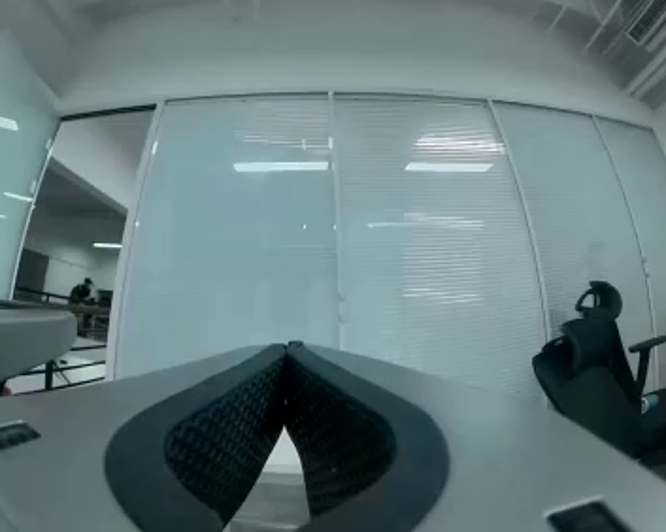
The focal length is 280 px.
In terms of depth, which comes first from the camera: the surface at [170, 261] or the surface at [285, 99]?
the surface at [170, 261]
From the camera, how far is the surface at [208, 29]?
1.53 m
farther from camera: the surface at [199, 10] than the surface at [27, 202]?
yes
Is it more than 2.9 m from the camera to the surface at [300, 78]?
no
